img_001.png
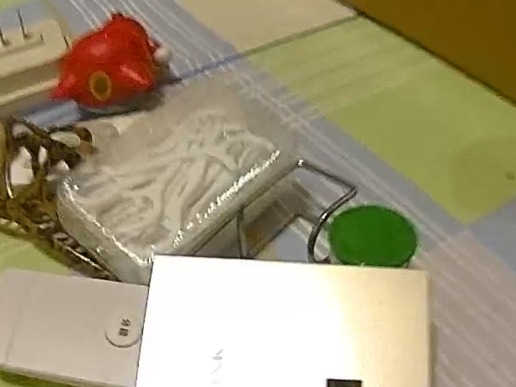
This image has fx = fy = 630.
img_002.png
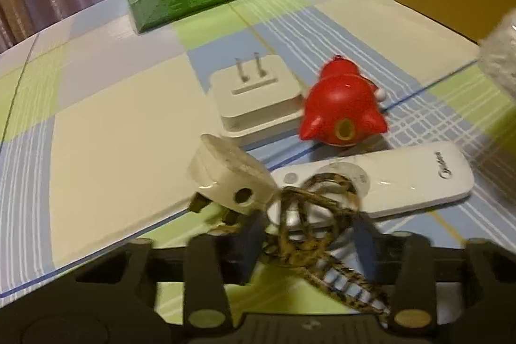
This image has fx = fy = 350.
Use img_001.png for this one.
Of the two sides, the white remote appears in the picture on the left.
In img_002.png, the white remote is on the right.
